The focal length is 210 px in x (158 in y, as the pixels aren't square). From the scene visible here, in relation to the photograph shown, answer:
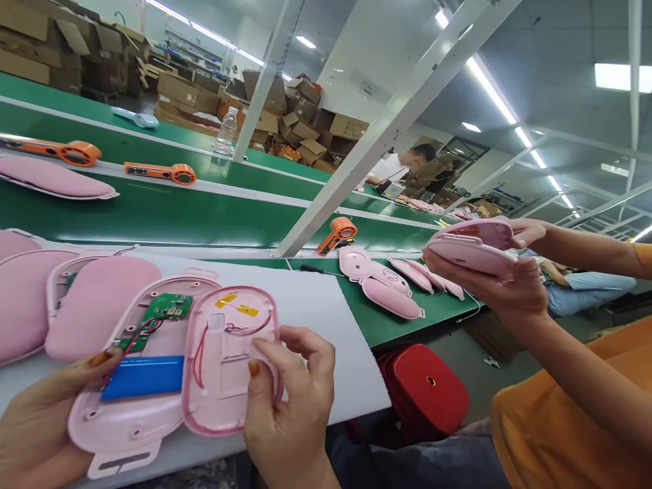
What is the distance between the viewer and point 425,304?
0.68 meters

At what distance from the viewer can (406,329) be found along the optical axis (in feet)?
1.81

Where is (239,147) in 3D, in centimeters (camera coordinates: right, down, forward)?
(-37.0, -54.9, 90.2)

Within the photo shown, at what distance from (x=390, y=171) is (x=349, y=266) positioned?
5.895 ft

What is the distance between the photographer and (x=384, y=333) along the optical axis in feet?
1.63

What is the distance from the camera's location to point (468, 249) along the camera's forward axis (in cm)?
24.4

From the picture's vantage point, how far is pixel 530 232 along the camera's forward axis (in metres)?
0.30

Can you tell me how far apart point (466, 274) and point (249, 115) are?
3.302ft

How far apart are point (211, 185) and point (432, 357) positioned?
1.17 metres

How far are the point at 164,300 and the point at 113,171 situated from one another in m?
0.57

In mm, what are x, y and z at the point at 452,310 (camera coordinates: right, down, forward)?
(421, 290, 733)

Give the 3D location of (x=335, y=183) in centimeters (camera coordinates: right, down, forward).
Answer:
(1.7, -14.7, 38.9)

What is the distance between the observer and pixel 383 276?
24.93 inches

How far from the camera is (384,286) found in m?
0.59

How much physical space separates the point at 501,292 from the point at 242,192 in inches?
26.60

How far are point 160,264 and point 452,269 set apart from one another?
433 millimetres

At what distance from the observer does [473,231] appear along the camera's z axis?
0.28 m

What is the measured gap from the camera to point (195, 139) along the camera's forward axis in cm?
110.2
